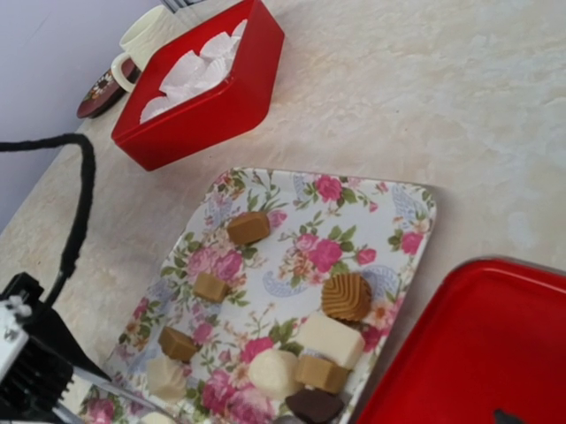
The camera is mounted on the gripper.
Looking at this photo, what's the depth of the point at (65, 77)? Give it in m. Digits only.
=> 0.824
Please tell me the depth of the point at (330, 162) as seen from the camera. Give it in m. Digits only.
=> 0.355
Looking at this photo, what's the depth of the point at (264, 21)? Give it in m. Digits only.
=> 0.497
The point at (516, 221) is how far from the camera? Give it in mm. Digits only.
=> 239
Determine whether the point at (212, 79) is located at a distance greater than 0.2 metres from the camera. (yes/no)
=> Yes
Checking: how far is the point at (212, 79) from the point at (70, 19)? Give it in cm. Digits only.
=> 49.9
